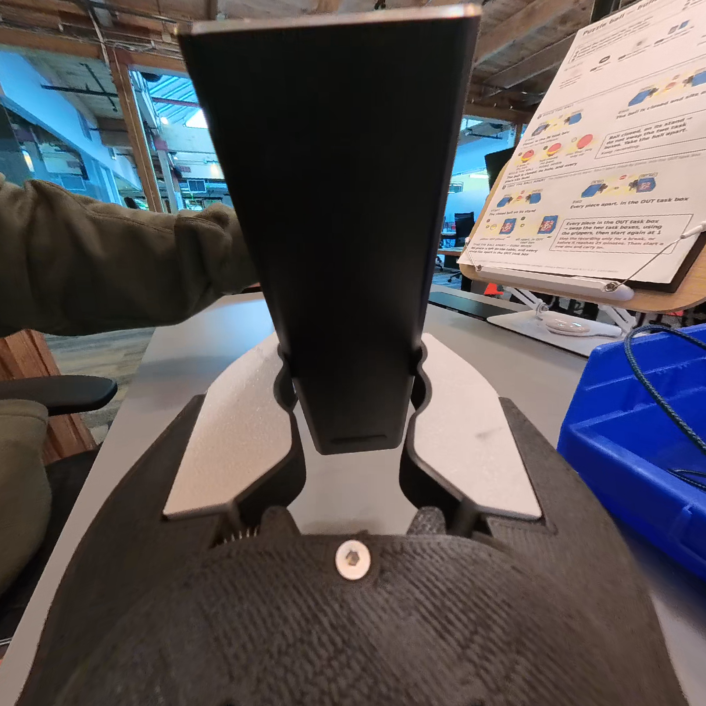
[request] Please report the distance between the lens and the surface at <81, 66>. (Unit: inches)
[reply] 171.1 in.
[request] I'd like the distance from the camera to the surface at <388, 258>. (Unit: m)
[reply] 0.082 m.
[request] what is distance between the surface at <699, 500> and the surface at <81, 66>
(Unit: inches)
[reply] 287.3 in.
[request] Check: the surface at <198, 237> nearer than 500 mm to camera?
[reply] Yes.
